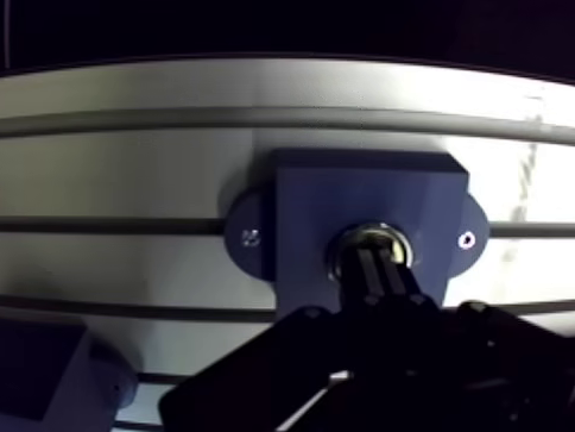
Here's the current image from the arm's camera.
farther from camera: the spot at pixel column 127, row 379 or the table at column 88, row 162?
spot at pixel column 127, row 379
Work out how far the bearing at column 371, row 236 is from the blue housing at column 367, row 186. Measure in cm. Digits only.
2.0
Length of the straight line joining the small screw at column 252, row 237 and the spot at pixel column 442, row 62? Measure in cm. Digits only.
10.9
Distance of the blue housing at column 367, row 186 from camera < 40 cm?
yes
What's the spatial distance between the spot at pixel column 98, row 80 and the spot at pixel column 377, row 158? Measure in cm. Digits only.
11.9
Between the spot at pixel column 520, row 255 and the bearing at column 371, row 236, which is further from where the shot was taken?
spot at pixel column 520, row 255
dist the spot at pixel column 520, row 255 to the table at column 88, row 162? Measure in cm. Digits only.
21.2
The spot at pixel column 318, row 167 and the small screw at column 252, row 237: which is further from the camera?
small screw at column 252, row 237
